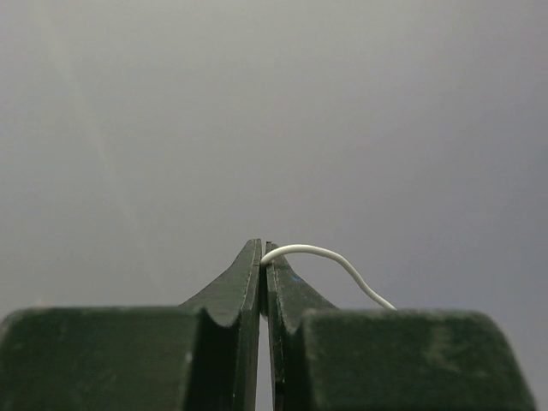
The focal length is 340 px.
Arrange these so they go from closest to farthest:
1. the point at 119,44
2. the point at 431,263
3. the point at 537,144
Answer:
the point at 119,44, the point at 431,263, the point at 537,144

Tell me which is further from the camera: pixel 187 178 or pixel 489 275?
pixel 489 275

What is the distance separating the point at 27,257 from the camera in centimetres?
41.0

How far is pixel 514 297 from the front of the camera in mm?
527

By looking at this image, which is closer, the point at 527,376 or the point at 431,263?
the point at 431,263

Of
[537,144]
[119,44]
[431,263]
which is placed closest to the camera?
[119,44]

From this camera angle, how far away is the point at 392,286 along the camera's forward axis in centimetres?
48.3

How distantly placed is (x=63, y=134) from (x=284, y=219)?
0.997 feet

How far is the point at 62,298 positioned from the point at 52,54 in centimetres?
30.6

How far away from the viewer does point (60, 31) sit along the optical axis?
0.418 m

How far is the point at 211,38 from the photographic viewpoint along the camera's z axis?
44.3 centimetres

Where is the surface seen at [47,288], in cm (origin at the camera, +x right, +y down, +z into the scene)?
(-27.2, 9.9, 41.1)

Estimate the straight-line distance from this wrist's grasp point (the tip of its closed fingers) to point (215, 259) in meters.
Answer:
0.306

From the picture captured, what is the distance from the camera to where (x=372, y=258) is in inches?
18.82

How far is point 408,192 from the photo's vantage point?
0.493m

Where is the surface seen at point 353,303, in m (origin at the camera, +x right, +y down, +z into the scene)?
(0.119, 0.132, 0.465)

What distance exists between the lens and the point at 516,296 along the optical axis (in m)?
0.528

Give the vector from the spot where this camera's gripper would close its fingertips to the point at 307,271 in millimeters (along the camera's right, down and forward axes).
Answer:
(56, 67, 307)

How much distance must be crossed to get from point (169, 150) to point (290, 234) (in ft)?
0.641

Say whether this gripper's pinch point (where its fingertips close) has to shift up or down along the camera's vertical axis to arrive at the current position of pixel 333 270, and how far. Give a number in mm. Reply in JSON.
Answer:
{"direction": "down", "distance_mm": 66}

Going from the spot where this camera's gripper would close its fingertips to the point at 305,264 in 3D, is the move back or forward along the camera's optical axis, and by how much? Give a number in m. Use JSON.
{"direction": "forward", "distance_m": 0.306}

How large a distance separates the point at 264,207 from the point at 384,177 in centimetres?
18.3

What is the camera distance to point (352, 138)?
47.7cm

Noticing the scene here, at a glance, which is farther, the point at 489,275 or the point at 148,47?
the point at 489,275

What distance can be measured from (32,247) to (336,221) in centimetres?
39.4

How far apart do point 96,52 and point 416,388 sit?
0.505 m

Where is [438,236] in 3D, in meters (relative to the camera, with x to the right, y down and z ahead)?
(0.256, 0.042, 0.499)
